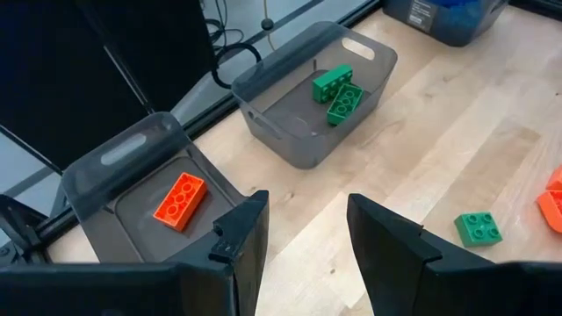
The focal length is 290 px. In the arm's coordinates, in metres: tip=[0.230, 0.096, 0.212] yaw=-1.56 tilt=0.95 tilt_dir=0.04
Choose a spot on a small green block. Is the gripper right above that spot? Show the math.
Small green block: at (479, 232)
Going straight down, the gripper lands at: (303, 301)
Offset right in the picture ≈ 0.188 m
Offset up in the picture ≈ 0.061 m
Picture right, in the arm's axes = (cos(yaw), sin(yaw)) = (cos(-1.56), sin(-1.56)) = (0.011, -1.000)
Picture up, in the arm's axes = (-sin(yaw), cos(yaw)) = (1.000, 0.011)
Move = offset right × picture right + offset up × picture up = 0.188 × (0.011, -1.000) + 0.061 × (1.000, 0.011) = (0.063, -0.187) m
Target = tip + move = (0.230, 0.096) + (0.063, -0.187) = (0.293, -0.091) m
Length of the move = √(0.063² + (-0.187)²) = 0.197 m
Lined up (within 0.02 m)? 0.197 ≥ 0.02, so no
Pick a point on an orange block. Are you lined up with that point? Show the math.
Orange block: at (176, 209)
Going straight down, the gripper lands at: (303, 301)
Offset right in the picture ≈ -0.142 m
Offset up in the picture ≈ 0.094 m
Picture right, in the arm's axes = (cos(yaw), sin(yaw)) = (cos(-1.56), sin(-1.56)) = (0.011, -1.000)
Picture up, in the arm's axes = (-sin(yaw), cos(yaw)) = (1.000, 0.011)
Move = offset right × picture right + offset up × picture up = -0.142 × (0.011, -1.000) + 0.094 × (1.000, 0.011) = (0.092, 0.143) m
Target = tip + move = (0.230, 0.096) + (0.092, 0.143) = (0.322, 0.239) m
Length of the move = √(0.092² + 0.143²) = 0.170 m
Lined up (within 0.02 m)? 0.170 ≥ 0.02, so no
